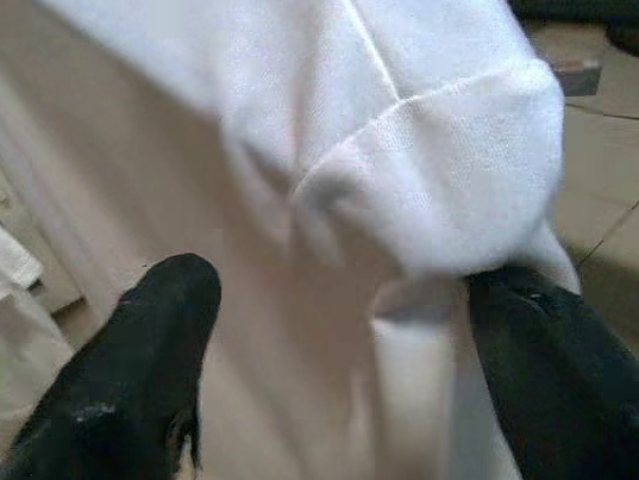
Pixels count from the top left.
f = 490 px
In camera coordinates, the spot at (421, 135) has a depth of 0.083 meters.
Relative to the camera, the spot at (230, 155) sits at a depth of 0.109 meters.
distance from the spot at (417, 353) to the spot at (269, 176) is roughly 0.049 meters
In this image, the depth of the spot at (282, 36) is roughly 0.096 meters.
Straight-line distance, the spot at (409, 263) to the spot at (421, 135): 0.022 meters.
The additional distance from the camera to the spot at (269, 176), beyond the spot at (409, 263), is 0.021 meters.
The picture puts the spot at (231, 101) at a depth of 0.103 meters.
